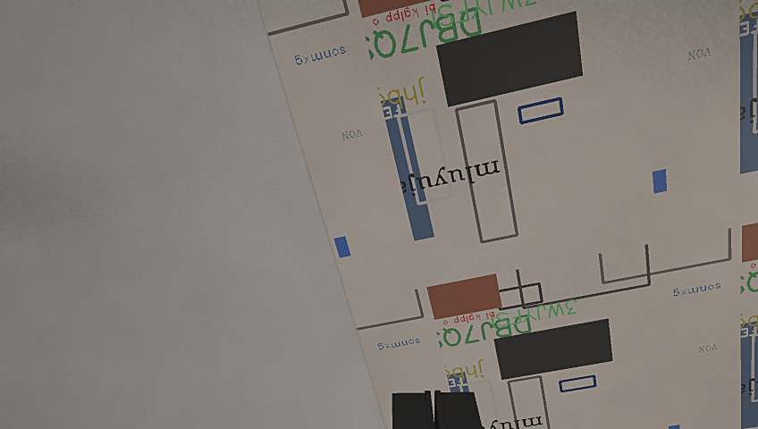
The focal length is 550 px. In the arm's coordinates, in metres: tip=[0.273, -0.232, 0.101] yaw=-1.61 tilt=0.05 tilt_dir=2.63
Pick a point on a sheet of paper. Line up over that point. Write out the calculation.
Sheet of paper: pixel (540, 200)
Going straight down, the gripper lands at: (421, 266)
Offset right in the image ≈ 0.047 m
Offset up in the image ≈ 0.028 m
Image right, in the arm's axes = (cos(yaw), sin(yaw)) = (cos(-1.61), sin(-1.61)) = (-0.039, -0.999)
Image up, in the arm's axes = (-sin(yaw), cos(yaw)) = (0.999, -0.039)
Move = offset right × image right + offset up × image up = 0.047 × (-0.039, -0.999) + 0.028 × (0.999, -0.039) = (0.026, -0.048) m
Target = tip + move = (0.273, -0.232) + (0.026, -0.048) = (0.299, -0.280) m
Length of the move = √(0.026² + (-0.048)²) = 0.055 m
Lined up before moving (within 0.02 m)? 0.055 ≥ 0.02, so no
